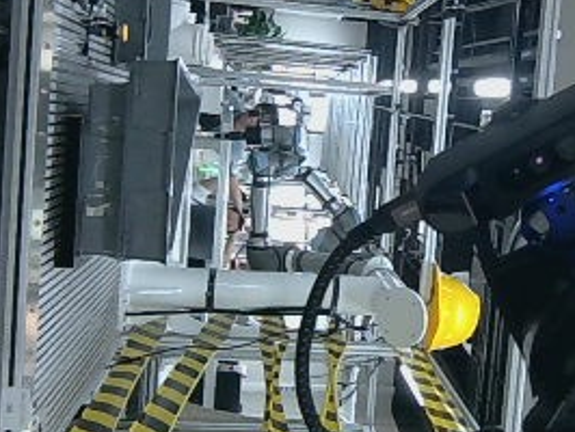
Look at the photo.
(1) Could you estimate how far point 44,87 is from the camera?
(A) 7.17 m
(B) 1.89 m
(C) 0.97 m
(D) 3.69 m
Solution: (B) 1.89 m
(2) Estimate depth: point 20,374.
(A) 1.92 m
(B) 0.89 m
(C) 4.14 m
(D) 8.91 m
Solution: (A) 1.92 m
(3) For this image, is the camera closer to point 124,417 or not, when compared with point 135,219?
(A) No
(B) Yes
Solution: (A) No
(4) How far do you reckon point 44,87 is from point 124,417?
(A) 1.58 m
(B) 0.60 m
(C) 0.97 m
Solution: (C) 0.97 m
